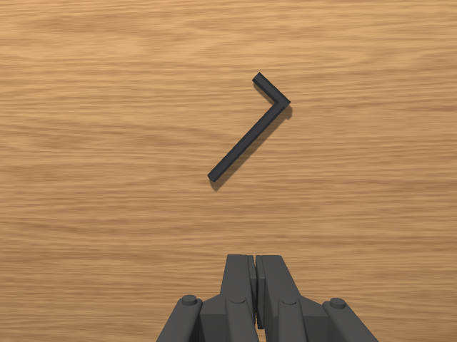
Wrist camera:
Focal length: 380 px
<question>how far ahead of the gripper tips is the hex key along its axis
Options: 38 millimetres | 58 millimetres</question>
<answer>58 millimetres</answer>
<question>How far the fingers are from the spot at 301,39?
Options: 280 millimetres | 63 millimetres | 133 millimetres</question>
<answer>133 millimetres</answer>
<question>How far vertically does the hex key sit from the gripper's forward line, in the gripper's own frame?
Options: 64 millimetres down | 64 millimetres up</question>
<answer>64 millimetres up</answer>
<question>Along the gripper's forward direction, how far do the fingertips have left to the spot at 308,49?
Options: 167 millimetres | 61 millimetres | 101 millimetres | 37 millimetres</question>
<answer>61 millimetres</answer>
<question>Shift the hand to face the spot at 308,49: how much over and up or down?
Options: 33 millimetres left, 109 millimetres down | 33 millimetres right, 109 millimetres down | 33 millimetres left, 109 millimetres up | 33 millimetres right, 109 millimetres up</question>
<answer>33 millimetres right, 109 millimetres up</answer>
<question>how much further forward from the gripper tips to the spot at 365,214
Options: 105 millimetres | 36 millimetres | 179 millimetres | 61 millimetres</question>
<answer>61 millimetres</answer>
<question>Do I correct left or right to get aligned with the spot at 365,214?
Options: right | left</question>
<answer>right</answer>
<question>Gripper-frame vertical error to the spot at 365,214 in millimeters? A rough figure will do.</question>
<answer>14 millimetres up</answer>
